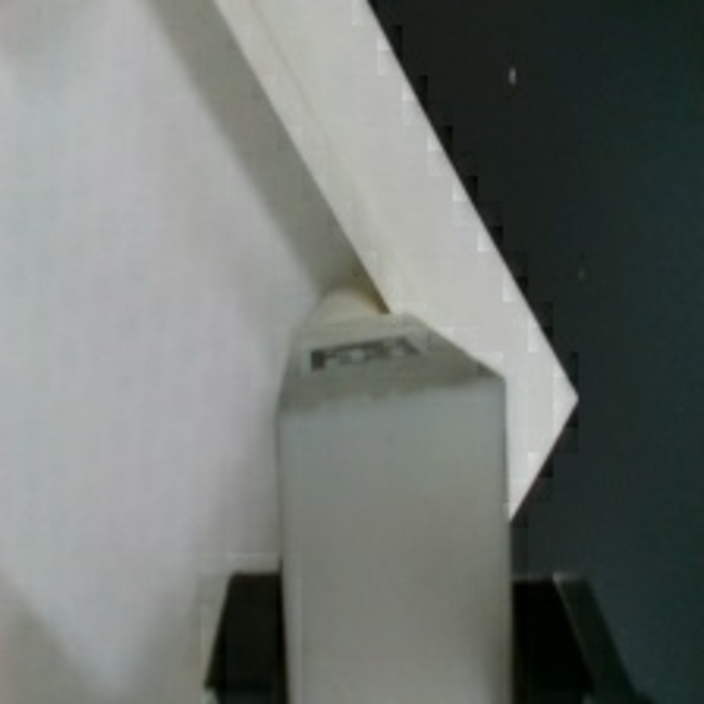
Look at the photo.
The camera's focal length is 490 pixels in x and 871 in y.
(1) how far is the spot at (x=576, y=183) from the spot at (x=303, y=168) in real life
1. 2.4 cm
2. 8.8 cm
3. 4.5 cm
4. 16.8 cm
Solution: 2.
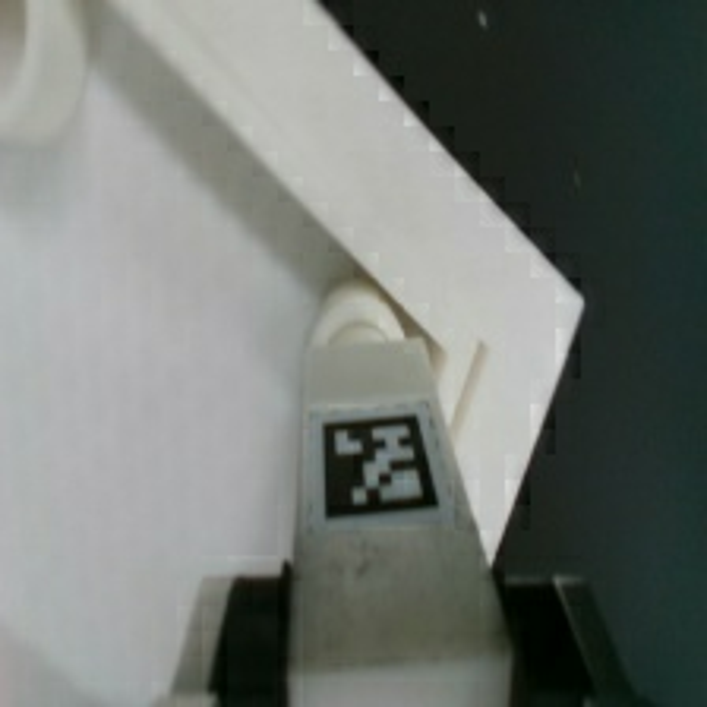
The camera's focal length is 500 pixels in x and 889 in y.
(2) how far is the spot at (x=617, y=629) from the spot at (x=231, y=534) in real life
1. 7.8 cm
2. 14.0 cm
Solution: 2.
